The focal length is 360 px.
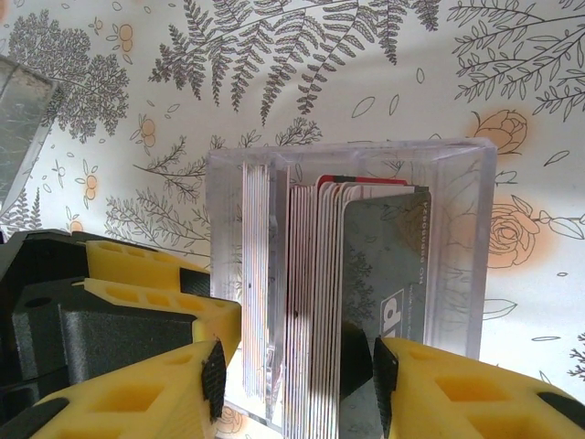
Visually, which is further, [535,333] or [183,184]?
[183,184]

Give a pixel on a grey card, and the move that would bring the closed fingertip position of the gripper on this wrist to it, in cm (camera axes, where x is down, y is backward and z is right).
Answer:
(389,274), offset (-2.0, -1.0, 2.6)

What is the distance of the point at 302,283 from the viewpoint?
95 mm

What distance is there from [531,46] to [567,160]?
0.147ft

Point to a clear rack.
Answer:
[452, 238]

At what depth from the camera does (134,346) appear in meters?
0.104

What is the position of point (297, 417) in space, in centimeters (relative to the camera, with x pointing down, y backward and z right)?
(5.8, -10.3, 0.1)

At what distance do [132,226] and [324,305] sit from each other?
172 mm

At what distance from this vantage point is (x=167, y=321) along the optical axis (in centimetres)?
10.8

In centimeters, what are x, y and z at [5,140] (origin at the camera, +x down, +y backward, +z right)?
(-2.0, -9.0, -7.4)

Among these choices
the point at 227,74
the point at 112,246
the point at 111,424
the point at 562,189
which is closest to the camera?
the point at 111,424

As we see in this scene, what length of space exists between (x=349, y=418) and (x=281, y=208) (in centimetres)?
6.7

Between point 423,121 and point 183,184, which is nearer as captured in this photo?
point 423,121

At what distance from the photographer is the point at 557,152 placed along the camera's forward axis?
0.131 m

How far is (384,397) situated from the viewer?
0.276ft

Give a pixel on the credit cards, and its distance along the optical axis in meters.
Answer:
(315, 302), 0.093 meters

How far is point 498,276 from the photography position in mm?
142

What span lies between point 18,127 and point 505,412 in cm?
12.3

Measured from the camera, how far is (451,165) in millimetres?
144

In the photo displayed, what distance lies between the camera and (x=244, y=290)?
129mm
